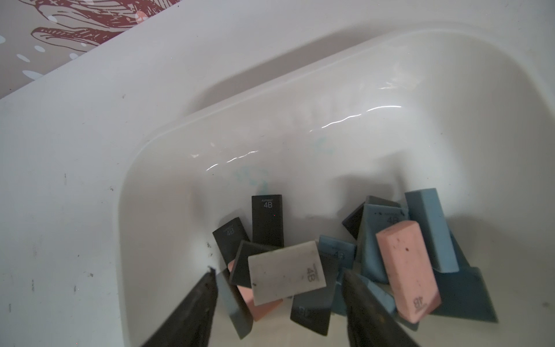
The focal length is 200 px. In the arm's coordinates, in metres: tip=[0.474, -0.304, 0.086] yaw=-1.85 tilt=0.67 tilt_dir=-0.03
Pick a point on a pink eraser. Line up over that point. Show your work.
Pink eraser: pixel (401, 245)
Where the gripper would land: (285, 263)
Gap right in the picture: about 0.066 m
Gap up in the picture: about 0.013 m
Picture right, in the arm's axes = (cos(yaw), sin(yaw)) = (cos(-1.85), sin(-1.85)) = (-0.276, -0.961)
Picture up, in the arm's axes = (-sin(yaw), cos(yaw)) = (0.961, -0.276)
Move = gap right * picture right + gap up * picture up = 0.066 * (-0.276, -0.961) + 0.013 * (0.961, -0.276) = (-0.006, -0.067) m
Goal = tip + move = (0.474, -0.304) + (-0.006, -0.067) = (0.468, -0.371) m
Distance to move = sqrt((-0.006)^2 + (-0.067)^2) = 0.067 m
Already lined up (within 0.02 m)? 0.067 >= 0.02, so no
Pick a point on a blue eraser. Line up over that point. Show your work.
Blue eraser: pixel (467, 302)
Where the gripper would land: (285, 263)
Gap right in the picture: about 0.102 m
Gap up in the picture: about -0.018 m
Picture right, in the arm's axes = (cos(yaw), sin(yaw)) = (cos(-1.85), sin(-1.85)) = (-0.276, -0.961)
Picture up, in the arm's axes = (-sin(yaw), cos(yaw)) = (0.961, -0.276)
Move = gap right * picture right + gap up * picture up = 0.102 * (-0.276, -0.961) + (-0.018) * (0.961, -0.276) = (-0.045, -0.093) m
Goal = tip + move = (0.474, -0.304) + (-0.045, -0.093) = (0.429, -0.397) m
Distance to move = sqrt((-0.045)^2 + (-0.093)^2) = 0.103 m
Already lined up (within 0.02 m)? 0.103 >= 0.02, so no
